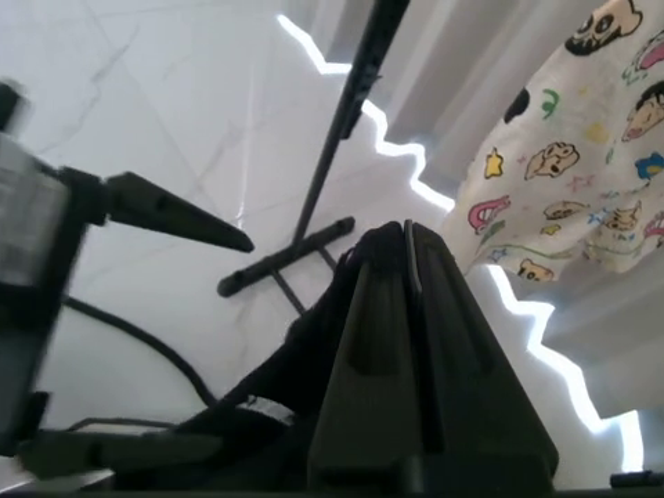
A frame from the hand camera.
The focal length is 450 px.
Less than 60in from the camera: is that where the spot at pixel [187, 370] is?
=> Yes
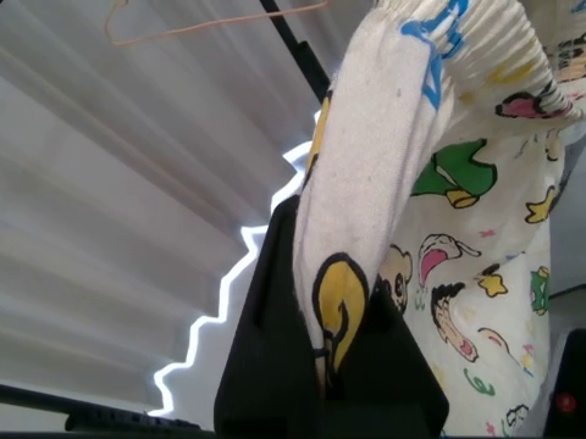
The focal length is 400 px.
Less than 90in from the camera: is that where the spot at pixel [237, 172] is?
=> Yes
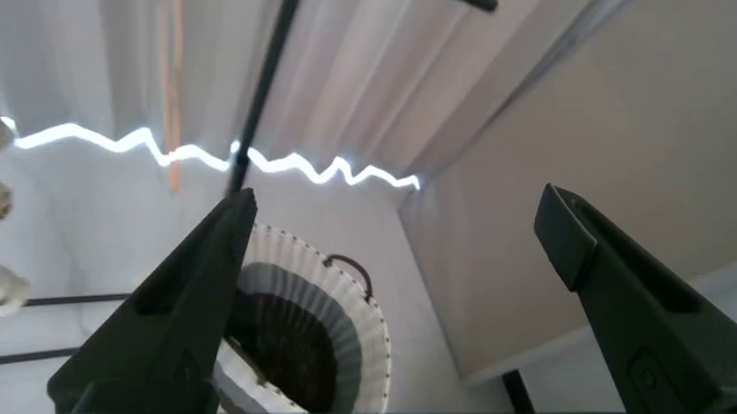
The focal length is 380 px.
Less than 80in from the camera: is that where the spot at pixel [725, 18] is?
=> Yes
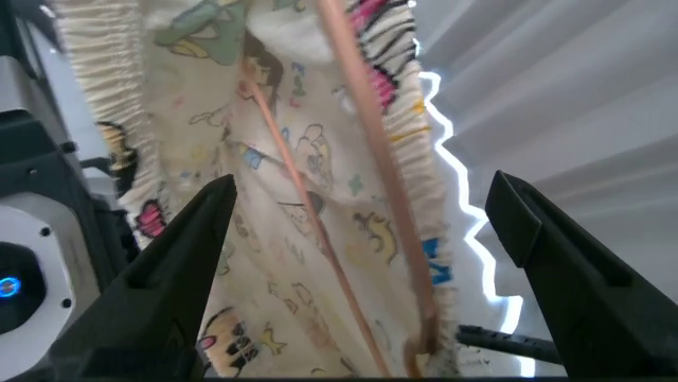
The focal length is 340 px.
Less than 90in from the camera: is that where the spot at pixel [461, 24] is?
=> Yes
